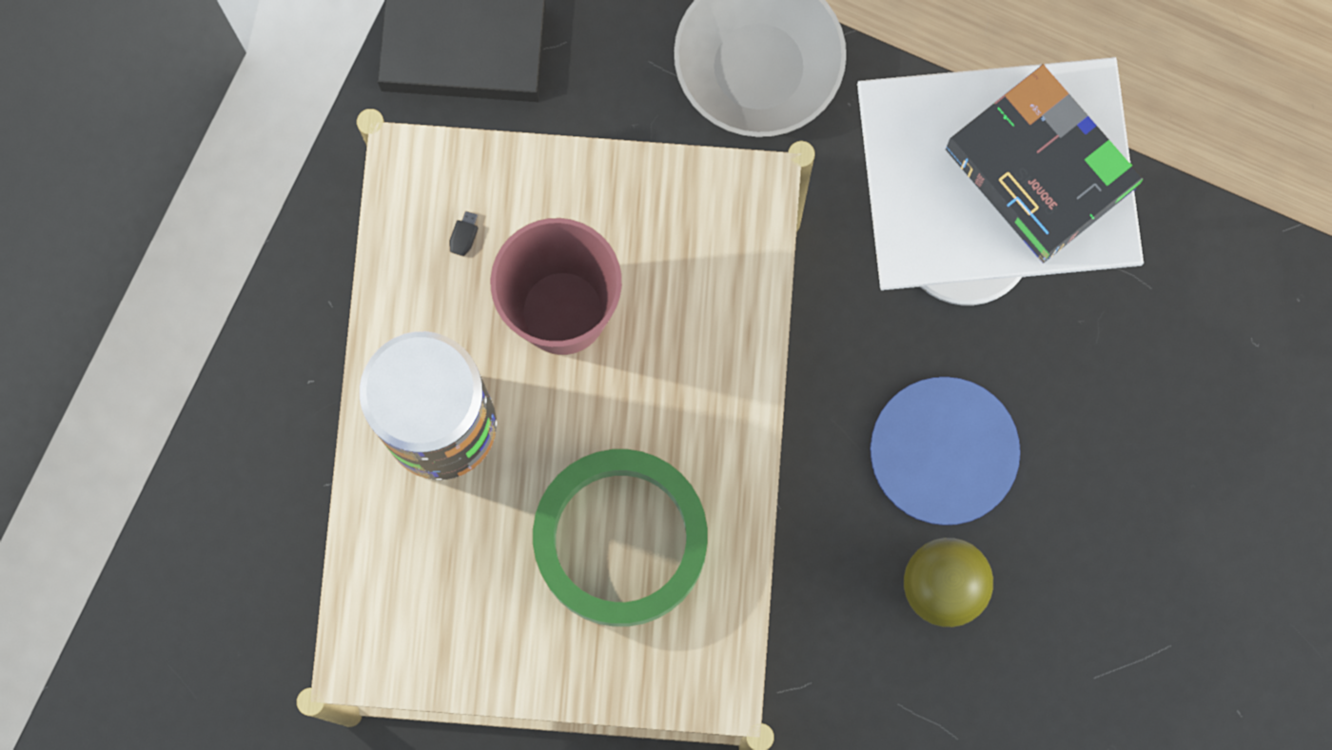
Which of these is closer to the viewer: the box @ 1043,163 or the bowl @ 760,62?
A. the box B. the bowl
A. the box
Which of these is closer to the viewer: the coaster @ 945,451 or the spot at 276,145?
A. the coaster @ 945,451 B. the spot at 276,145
A. the coaster @ 945,451
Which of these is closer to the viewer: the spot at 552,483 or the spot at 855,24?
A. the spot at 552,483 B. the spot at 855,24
A. the spot at 552,483
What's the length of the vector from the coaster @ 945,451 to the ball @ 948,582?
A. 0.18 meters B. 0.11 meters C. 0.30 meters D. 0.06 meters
B. 0.11 meters
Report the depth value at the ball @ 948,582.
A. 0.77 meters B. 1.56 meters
B. 1.56 meters
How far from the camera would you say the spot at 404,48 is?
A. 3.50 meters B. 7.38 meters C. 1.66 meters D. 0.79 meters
C. 1.66 meters
